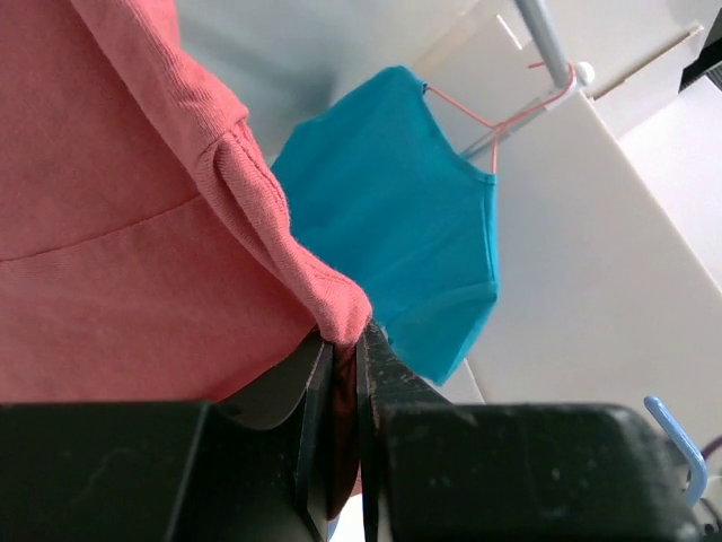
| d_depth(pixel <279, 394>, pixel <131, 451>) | 5.1 centimeters |
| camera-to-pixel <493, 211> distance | 52.9 centimeters |
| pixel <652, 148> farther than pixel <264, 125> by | 98.9 centimeters |
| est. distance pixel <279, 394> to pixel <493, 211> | 48.9 centimeters |
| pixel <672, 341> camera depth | 62.9 centimeters |
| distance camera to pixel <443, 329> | 53.1 centimeters |
